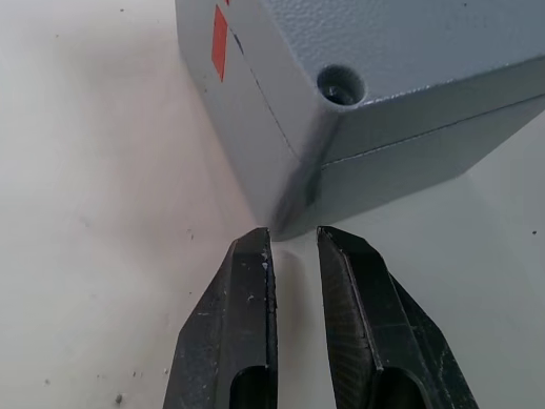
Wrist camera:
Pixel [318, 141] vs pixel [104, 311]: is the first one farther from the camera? no
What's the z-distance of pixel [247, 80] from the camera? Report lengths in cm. 7.8
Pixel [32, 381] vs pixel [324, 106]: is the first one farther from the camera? yes
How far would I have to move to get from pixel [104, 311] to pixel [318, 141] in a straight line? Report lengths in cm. 6.6
